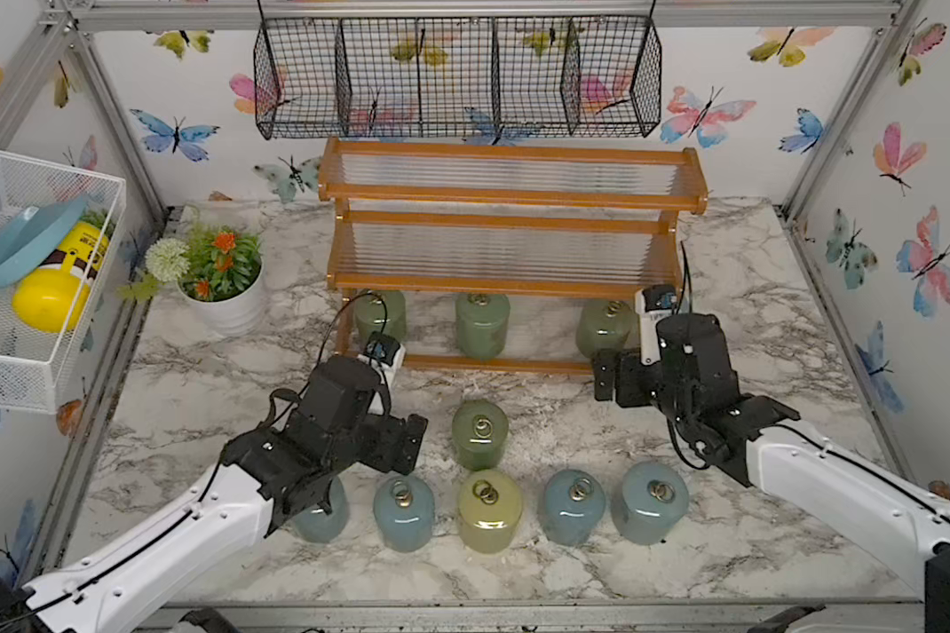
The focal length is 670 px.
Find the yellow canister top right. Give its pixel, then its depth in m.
(490, 504), 0.801 m
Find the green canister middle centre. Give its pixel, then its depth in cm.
(478, 428), 86.4 cm
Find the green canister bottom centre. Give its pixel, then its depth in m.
(484, 317), 0.970 m
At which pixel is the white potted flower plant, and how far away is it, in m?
(217, 273), 0.966 m
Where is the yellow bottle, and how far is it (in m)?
(50, 299), 0.711 m
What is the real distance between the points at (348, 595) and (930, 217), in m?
0.926
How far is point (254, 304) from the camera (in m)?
0.996
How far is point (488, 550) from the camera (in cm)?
85.2
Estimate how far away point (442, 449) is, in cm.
94.5
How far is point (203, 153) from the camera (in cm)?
117.5
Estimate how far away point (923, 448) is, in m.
0.960
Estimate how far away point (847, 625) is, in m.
0.591
